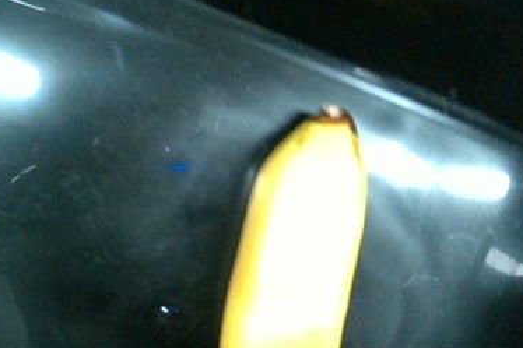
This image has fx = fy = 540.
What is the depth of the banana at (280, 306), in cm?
16.8
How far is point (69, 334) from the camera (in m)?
0.194
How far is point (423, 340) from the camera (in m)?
0.202
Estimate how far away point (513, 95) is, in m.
0.172
